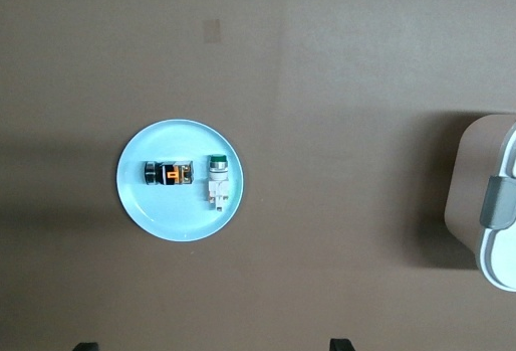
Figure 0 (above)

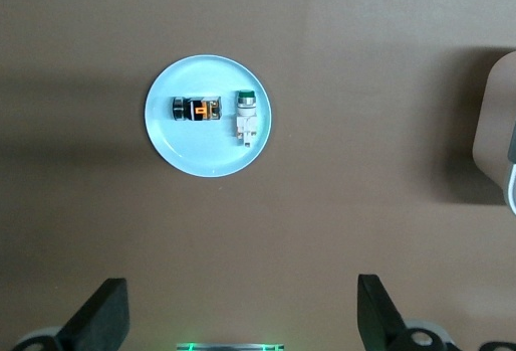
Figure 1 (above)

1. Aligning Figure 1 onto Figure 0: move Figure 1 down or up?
Down
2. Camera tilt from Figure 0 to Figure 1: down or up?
Down
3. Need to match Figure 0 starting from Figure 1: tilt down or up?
Up
